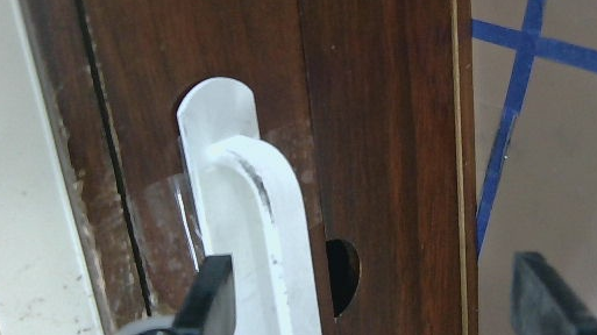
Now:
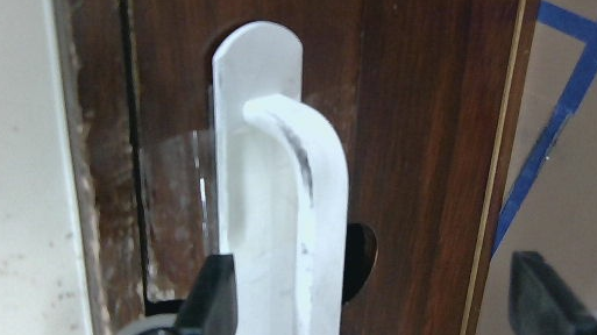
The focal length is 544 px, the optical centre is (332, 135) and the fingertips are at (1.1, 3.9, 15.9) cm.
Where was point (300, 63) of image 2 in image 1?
[254, 107]
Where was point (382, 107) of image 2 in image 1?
[338, 134]
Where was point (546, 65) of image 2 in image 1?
[486, 75]
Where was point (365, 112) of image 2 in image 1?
[324, 140]
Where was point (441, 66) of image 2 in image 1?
[388, 91]
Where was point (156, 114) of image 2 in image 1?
[136, 166]
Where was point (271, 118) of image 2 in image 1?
[231, 154]
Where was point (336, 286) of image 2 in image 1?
[310, 290]
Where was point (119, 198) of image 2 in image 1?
[115, 239]
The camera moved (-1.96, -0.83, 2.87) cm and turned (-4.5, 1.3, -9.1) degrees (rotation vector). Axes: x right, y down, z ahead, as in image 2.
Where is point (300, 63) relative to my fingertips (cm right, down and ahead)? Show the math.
Match in image 1: (254, 107)
Lens distortion: small
With the camera's turn undone = (254, 107) rotated by (4.5, -1.3, 9.1) degrees = (250, 51)
Disparity in x = 250 - 300 = -50 px
Pixels from centre = 250 - 332 = -82 px
Depth = (focal length * move right - pixels from centre * move ahead) / disparity = (544 * (-1.96) - (-82) * 2.87) / (-50) = (-1066.24 - (-235.34)) / (-50) = -830.9 / (-50) = 16.6 cm
Right of the camera = (x - centre x) * depth / focal length = (300 - 332) * 16.6 / 544 = -1.0 cm
Down from the camera = (y - centre y) * depth / focal length = (63 - 135) * 16.6 / 544 = -2.2 cm
Offset = (right, down, depth) - fingertips = (-1.0, -2.2, 16.6) - (1.1, 3.9, 15.9) = (-2.1, -6.1, 0.7) cm
If I closed now, would that point be between the fingertips? no
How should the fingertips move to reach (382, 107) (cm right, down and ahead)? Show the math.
Match in image 1: (338, 134)
Lens distortion: small
With the camera's turn undone = (338, 134) rotated by (4.5, -1.3, 9.1) degrees = (329, 91)
Disparity in x = 329 - 382 = -53 px
Pixels from centre = 329 - 332 = -3 px
Depth = (focal length * move right - pixels from centre * move ahead) / disparity = (544 * (-1.96) - (-3) * 2.87) / (-53) = (-1066.24 - (-8.61)) / (-53) = -1057.63 / (-53) = 20.0 cm
Right of the camera = (x - centre x) * depth / focal length = (382 - 332) * 20.0 / 544 = 1.8 cm
Down from the camera = (y - centre y) * depth / focal length = (107 - 135) * 20.0 / 544 = -1.0 cm
Offset = (right, down, depth) - fingertips = (1.8, -1.0, 20.0) - (1.1, 3.9, 15.9) = (0.7, -4.9, 4.1) cm
If I closed now, would that point be between the fingertips? no
